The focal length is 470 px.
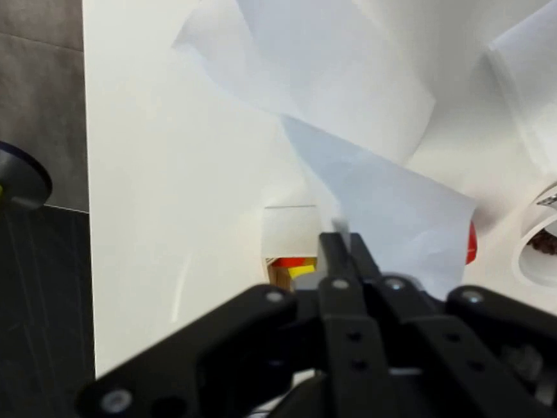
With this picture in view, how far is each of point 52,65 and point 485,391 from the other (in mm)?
1582

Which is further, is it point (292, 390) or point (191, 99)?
point (191, 99)

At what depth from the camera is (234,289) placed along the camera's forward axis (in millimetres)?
624

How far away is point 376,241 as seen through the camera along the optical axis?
175 mm

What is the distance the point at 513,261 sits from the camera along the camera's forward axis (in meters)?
0.48

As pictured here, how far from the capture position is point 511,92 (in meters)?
0.38

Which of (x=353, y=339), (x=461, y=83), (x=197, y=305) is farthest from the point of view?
(x=197, y=305)

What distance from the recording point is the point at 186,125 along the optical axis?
1.364 feet

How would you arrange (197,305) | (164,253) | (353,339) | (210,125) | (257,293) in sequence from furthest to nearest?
1. (197,305)
2. (164,253)
3. (210,125)
4. (257,293)
5. (353,339)

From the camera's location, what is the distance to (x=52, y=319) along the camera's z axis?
274.6cm

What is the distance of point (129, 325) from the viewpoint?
715mm

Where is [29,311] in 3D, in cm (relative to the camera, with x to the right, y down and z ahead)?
(-146.2, 60.3, 268.6)

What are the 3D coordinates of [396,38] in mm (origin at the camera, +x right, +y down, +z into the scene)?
(86, -125, 349)

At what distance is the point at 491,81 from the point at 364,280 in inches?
11.96

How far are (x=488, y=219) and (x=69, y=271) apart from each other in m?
2.26

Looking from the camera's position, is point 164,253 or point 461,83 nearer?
point 461,83

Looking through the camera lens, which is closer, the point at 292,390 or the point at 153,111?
the point at 292,390

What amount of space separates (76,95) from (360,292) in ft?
5.17

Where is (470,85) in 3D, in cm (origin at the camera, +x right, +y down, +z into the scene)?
(15.0, -9.7, 38.0)

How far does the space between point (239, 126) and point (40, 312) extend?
272.6 centimetres

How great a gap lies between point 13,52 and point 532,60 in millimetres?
1455

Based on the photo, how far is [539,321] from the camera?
0.11 meters

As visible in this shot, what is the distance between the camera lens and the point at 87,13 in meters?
0.34
